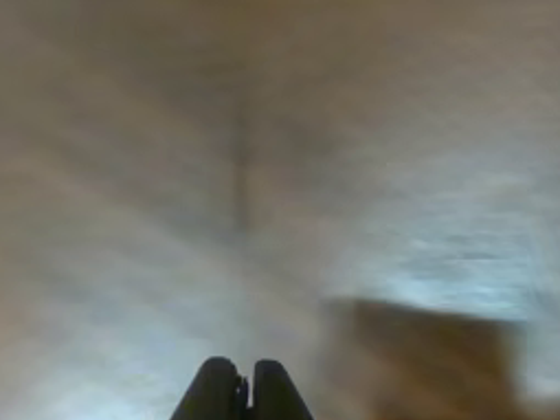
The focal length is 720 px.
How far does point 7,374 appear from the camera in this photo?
125mm

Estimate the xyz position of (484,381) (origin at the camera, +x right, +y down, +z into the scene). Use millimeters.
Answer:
(33, 27, 121)

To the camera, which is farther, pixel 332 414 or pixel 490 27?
pixel 332 414

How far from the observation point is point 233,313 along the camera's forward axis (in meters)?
0.114

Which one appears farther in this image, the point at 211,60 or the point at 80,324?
the point at 80,324

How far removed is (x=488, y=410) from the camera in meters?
0.125

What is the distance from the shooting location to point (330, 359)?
0.392 feet

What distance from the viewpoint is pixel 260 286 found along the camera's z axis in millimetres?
111

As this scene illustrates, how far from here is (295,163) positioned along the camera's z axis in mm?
97

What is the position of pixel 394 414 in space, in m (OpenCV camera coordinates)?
(0.019, 0.034, 0.127)

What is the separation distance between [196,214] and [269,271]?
1.5 centimetres

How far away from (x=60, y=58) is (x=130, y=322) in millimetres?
46

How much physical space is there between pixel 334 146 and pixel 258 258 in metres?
0.022

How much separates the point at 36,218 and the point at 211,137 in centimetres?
3.1

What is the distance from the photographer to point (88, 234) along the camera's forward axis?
4.17 inches

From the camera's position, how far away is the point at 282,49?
87mm

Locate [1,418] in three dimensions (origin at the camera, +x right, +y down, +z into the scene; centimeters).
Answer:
(-5.1, 3.8, 13.3)

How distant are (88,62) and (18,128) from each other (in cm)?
1.5

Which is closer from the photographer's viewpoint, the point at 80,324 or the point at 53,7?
the point at 53,7

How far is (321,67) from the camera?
89mm
